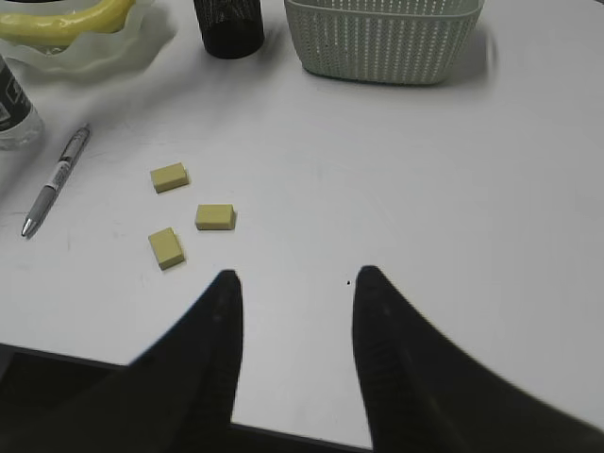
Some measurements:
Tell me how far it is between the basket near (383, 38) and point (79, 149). 12.7 inches.
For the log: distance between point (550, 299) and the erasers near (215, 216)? 10.7 inches.
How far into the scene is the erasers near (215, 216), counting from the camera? 15.8 inches.
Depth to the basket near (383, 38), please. 17.9 inches.
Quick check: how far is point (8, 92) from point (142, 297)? 9.9 inches.
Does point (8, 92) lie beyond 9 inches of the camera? Yep.
